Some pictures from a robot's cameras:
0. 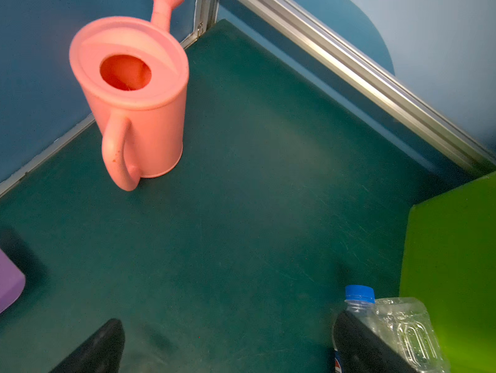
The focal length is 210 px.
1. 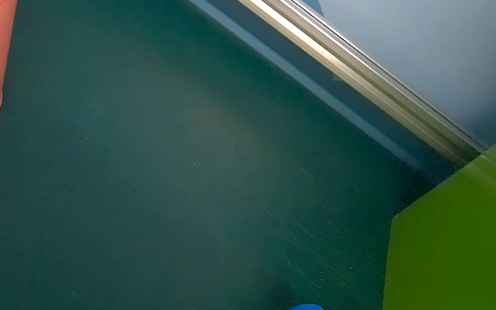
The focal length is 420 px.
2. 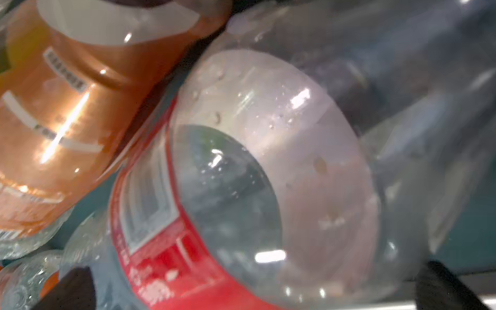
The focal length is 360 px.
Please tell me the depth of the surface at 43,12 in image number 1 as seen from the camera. Depth: 36.7 centimeters.
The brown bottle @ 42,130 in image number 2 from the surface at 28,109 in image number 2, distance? 0.6 centimeters
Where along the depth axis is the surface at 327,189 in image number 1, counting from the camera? Looks like 46.0 centimeters.
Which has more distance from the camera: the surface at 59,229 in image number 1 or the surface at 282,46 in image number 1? The surface at 282,46 in image number 1 is further away.
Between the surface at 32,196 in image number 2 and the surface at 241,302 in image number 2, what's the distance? My estimate is 7.0 centimeters.
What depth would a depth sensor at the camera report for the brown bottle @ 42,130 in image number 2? That's 8.8 centimeters.
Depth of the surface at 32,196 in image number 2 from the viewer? Maybe 10.8 centimeters.
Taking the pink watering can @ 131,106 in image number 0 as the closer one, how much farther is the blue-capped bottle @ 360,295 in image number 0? 9.3 centimeters behind.
